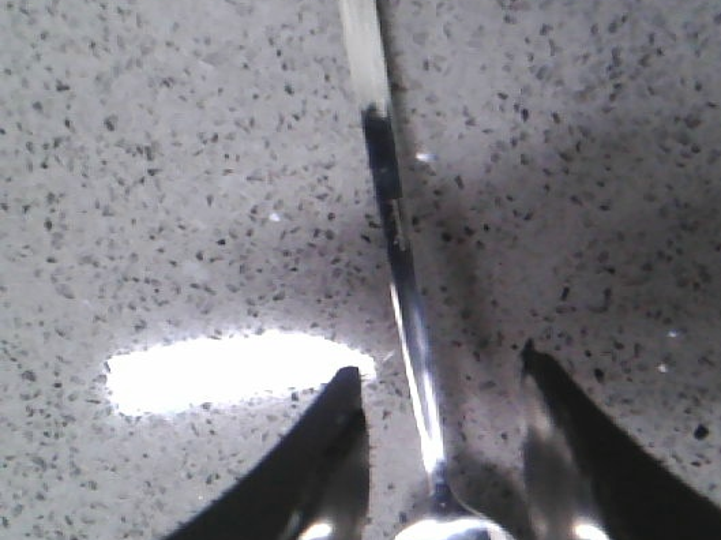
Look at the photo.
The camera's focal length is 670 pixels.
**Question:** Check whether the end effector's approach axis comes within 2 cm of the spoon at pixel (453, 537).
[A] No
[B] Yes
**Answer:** A

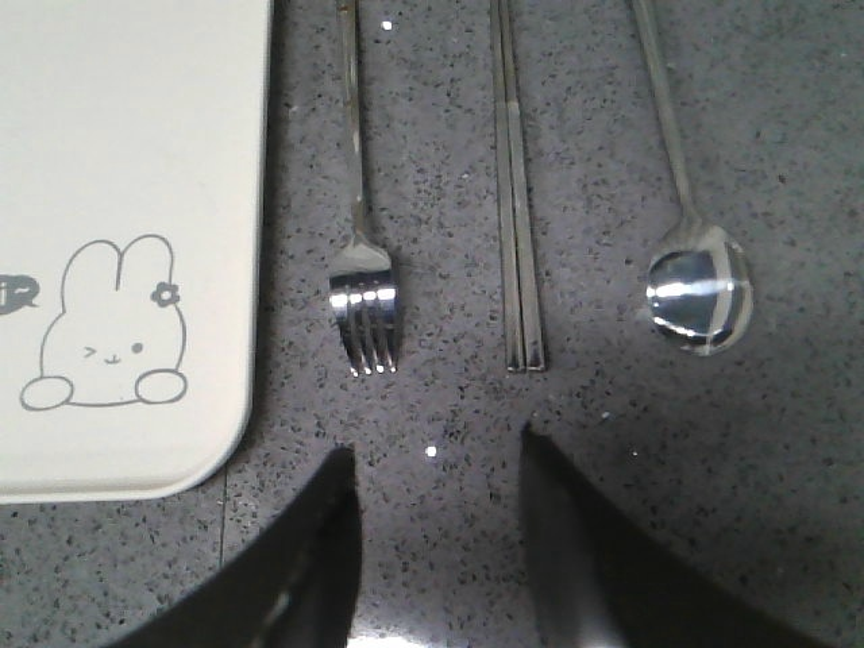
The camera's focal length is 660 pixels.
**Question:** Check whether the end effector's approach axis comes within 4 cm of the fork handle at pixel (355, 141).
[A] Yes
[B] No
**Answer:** B

